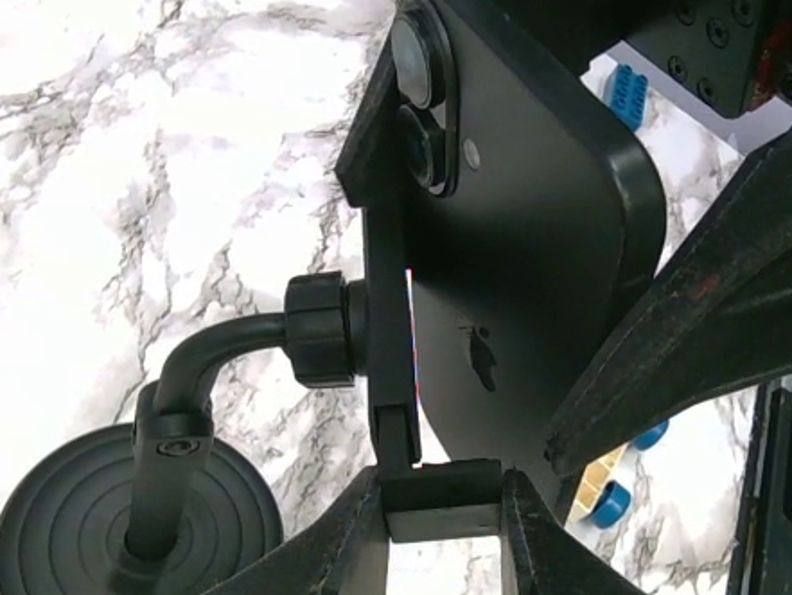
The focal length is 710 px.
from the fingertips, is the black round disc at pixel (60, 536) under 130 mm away no
